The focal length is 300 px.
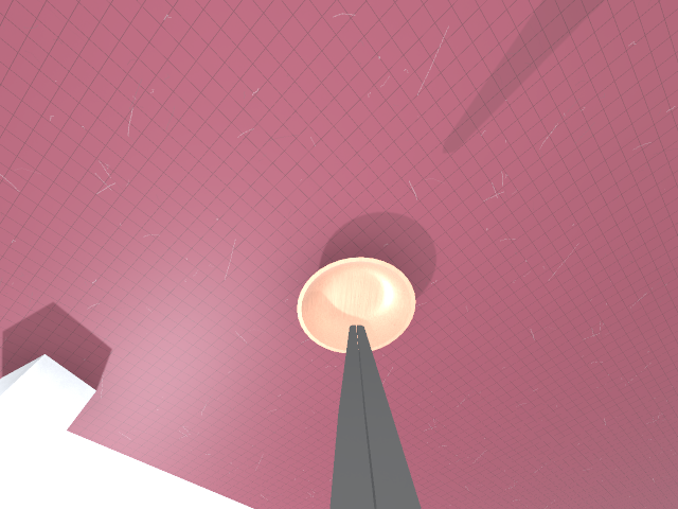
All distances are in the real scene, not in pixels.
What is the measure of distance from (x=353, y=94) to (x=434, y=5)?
2.27 inches

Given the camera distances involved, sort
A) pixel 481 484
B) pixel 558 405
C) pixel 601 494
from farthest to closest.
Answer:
pixel 601 494
pixel 481 484
pixel 558 405

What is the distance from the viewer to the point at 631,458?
1.207 ft

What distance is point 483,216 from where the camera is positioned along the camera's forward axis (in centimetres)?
21.2

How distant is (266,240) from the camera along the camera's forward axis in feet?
0.692

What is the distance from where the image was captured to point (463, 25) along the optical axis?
16.1 centimetres

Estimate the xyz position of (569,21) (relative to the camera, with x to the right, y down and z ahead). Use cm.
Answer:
(12.3, -12.4, 16.2)

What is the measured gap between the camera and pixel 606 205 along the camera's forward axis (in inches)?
8.37

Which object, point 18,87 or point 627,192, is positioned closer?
point 18,87

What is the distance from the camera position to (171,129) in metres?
0.176

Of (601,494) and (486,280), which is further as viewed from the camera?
(601,494)

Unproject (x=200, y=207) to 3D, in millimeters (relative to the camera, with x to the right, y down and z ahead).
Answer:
(-90, -31, 198)

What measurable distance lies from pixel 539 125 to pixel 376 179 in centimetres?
10.3

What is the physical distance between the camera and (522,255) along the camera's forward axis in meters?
0.228

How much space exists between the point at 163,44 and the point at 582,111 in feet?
0.786

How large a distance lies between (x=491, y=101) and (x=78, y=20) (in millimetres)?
221

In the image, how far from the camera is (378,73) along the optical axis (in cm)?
16.9
